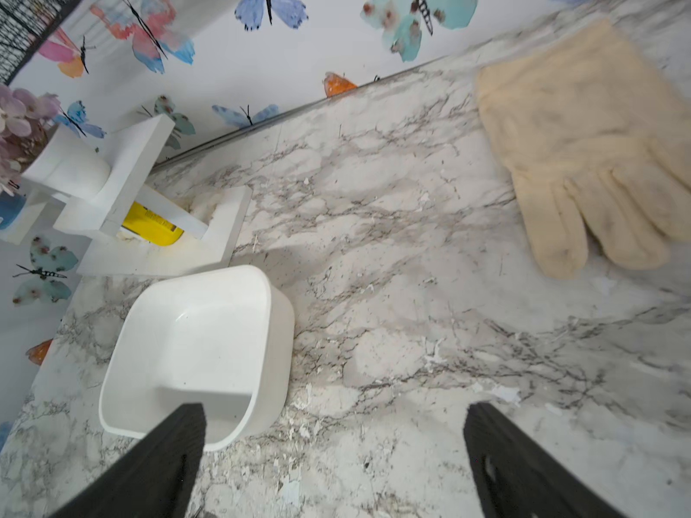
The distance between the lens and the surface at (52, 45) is 0.460 m.
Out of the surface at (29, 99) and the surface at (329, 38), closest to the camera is the surface at (29, 99).
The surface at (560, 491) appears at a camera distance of 0.065 m.
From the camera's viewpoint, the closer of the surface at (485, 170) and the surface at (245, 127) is the surface at (485, 170).
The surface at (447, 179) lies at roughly 0.324 m from the camera.
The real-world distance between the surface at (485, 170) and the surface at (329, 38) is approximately 0.296 m.
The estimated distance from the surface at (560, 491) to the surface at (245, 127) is 0.641 m.
